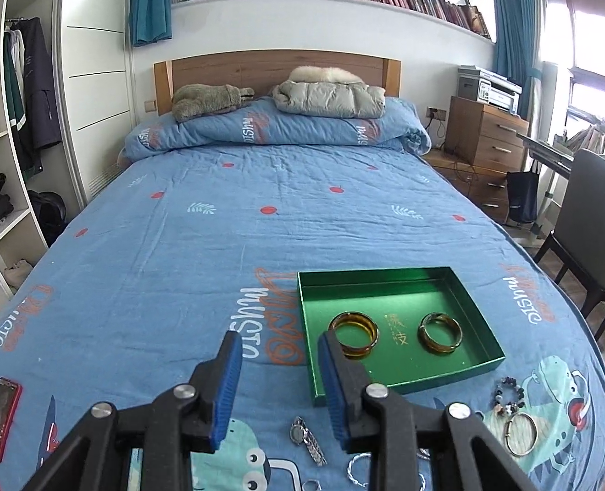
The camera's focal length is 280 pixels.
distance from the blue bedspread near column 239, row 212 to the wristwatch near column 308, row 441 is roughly 56 centimeters
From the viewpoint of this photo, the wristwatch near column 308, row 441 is 27 centimeters away.
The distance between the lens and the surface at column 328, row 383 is 9 centimeters.
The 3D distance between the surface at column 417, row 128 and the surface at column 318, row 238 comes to 109 centimeters.
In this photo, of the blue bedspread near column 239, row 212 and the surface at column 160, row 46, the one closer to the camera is the blue bedspread near column 239, row 212.
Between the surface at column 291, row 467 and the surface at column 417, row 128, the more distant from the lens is the surface at column 417, row 128.
